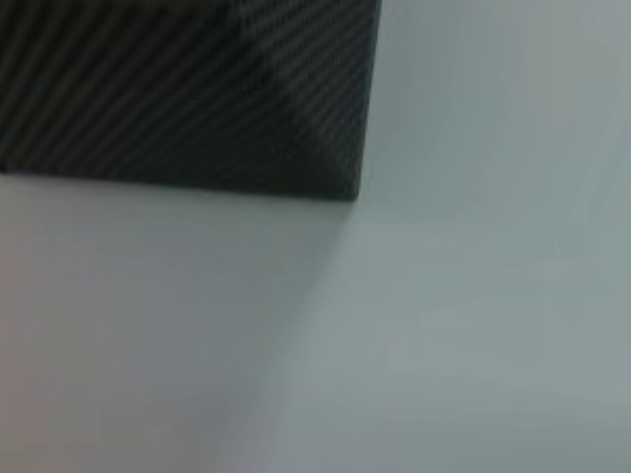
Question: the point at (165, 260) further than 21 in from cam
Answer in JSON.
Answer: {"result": false}

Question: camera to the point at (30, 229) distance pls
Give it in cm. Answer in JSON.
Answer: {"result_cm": 24.9}

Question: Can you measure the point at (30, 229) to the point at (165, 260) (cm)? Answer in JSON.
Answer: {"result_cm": 2.7}

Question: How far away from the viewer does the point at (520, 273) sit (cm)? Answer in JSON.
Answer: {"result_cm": 23.0}

